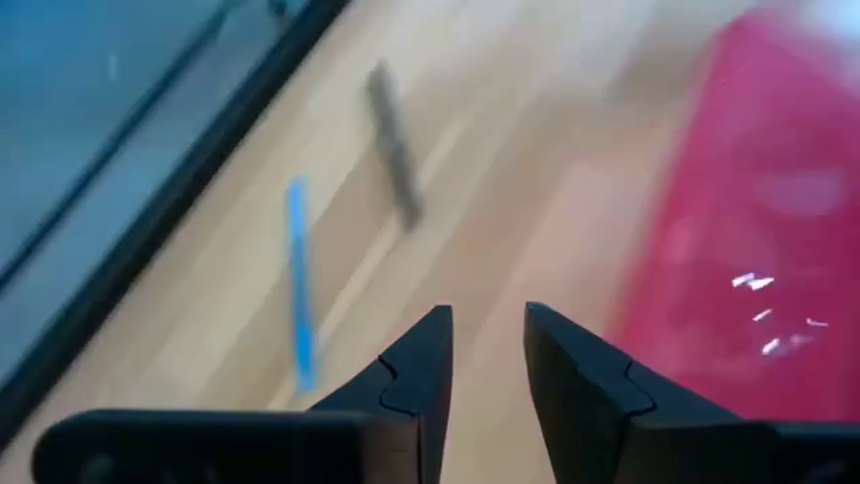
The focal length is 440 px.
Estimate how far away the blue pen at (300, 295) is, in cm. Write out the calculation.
Real size: about 16.0 cm
Edge pixels: (295, 178), (305, 391)
Size in the image = sqrt((305 - 295)^2 + (391 - 178)^2) = 213 px
Distance from the camera = focal length * real size / size in the image = 440 * 16.0 / 213 = 33.1 cm
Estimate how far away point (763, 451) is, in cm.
3.5
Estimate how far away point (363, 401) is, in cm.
6.1
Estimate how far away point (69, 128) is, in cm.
160.3
